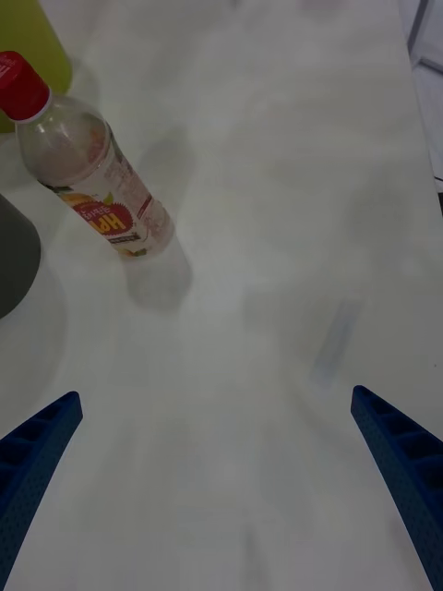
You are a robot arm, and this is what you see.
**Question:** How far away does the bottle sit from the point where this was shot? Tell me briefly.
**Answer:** Estimated at 25.7 centimeters.

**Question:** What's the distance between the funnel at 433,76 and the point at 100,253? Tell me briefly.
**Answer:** I can't tell, because I don't see any funnel.

